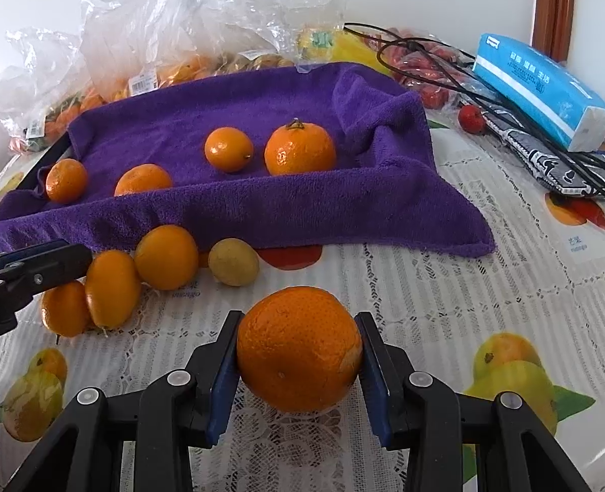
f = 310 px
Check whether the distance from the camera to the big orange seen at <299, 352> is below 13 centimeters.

yep

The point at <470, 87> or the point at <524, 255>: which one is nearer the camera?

the point at <524, 255>

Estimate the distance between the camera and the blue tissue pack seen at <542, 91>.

20.1 centimeters

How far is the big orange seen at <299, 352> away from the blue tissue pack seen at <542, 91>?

31.0 centimeters

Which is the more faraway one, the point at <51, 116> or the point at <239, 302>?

the point at <51, 116>

